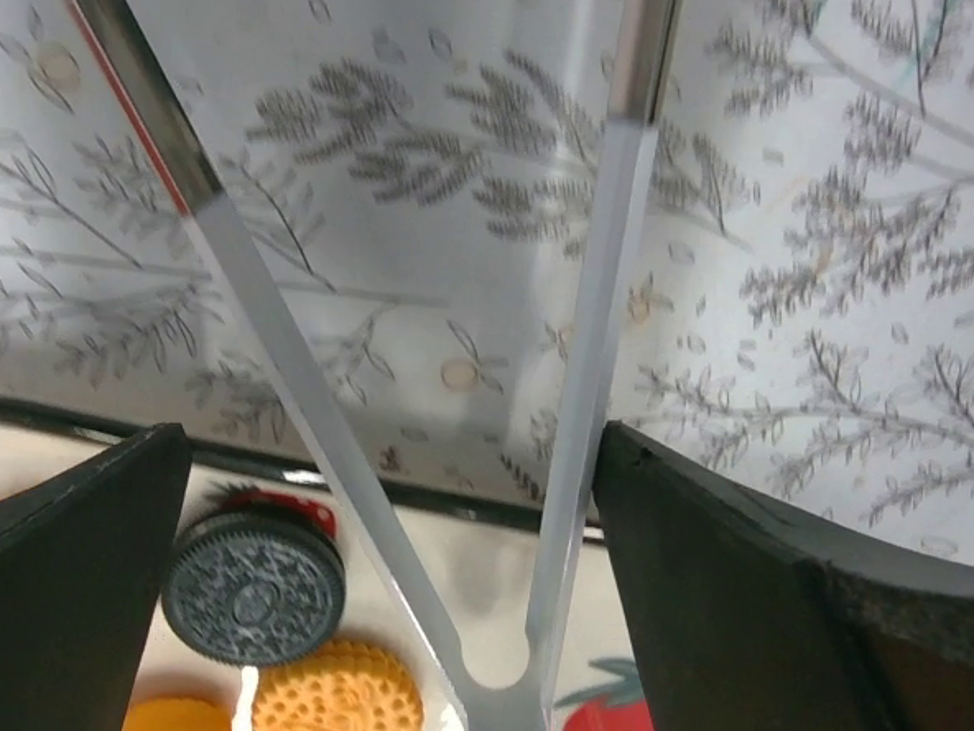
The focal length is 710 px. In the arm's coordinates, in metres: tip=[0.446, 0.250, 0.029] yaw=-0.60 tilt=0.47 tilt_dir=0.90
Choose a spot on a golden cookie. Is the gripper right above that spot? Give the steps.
Golden cookie: at (341, 690)
Going straight down, the gripper lands at: (383, 381)
Offset right in the image ≈ -0.013 m
Offset up in the image ≈ -0.088 m
Image right, in the arm's axes = (cos(yaw), sin(yaw)) = (cos(-0.60), sin(-0.60)) = (0.825, -0.565)
Image up, in the arm's axes = (-sin(yaw), cos(yaw)) = (0.565, 0.825)
Move = offset right × image right + offset up × image up = -0.013 × (0.825, -0.565) + (-0.088) × (0.565, 0.825) = (-0.060, -0.065) m
New position = tip + move = (0.446, 0.250) + (-0.060, -0.065) = (0.386, 0.185) m
Length of the move = √((-0.060)² + (-0.065)²) = 0.088 m
Lined up (within 0.02 m)? 0.088 ≥ 0.02, so no
